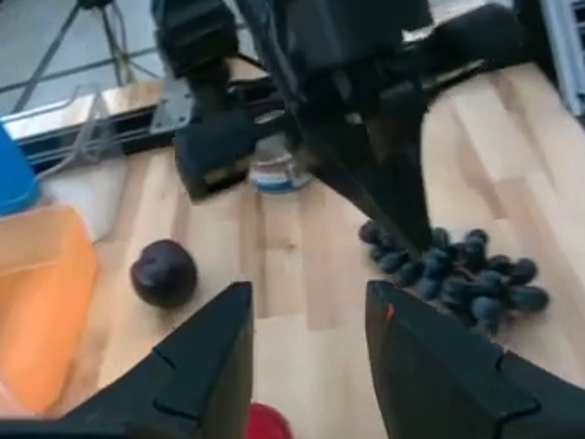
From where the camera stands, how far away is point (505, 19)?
28.3 centimetres

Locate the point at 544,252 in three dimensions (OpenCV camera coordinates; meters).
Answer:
(0.196, 0.026, 0.443)

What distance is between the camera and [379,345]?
0.319 ft

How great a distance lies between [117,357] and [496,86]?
0.47 meters

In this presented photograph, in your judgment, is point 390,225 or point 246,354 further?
point 390,225

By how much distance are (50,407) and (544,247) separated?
0.41 metres

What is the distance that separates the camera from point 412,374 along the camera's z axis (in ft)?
0.28

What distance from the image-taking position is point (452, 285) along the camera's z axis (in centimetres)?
39.1

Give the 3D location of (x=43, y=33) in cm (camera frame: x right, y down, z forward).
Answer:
(-169.7, -126.9, 365.1)

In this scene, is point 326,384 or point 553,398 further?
point 326,384

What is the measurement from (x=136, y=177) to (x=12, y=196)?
144 mm

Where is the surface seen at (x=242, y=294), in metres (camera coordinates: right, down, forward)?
(-0.009, 0.013, 0.099)

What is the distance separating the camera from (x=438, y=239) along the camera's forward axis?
16.94 inches

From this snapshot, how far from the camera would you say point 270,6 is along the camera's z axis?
272mm

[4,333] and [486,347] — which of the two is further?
[4,333]

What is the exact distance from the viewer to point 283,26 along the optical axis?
0.27 m

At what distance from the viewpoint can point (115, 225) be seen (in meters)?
0.59

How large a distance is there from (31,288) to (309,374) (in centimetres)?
30.7

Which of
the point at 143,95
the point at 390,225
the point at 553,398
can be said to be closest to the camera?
the point at 553,398

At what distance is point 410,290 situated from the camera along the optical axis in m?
0.43

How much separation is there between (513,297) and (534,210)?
12.0cm

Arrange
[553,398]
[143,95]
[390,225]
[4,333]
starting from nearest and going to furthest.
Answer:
[553,398], [390,225], [4,333], [143,95]

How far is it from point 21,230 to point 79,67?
2871mm
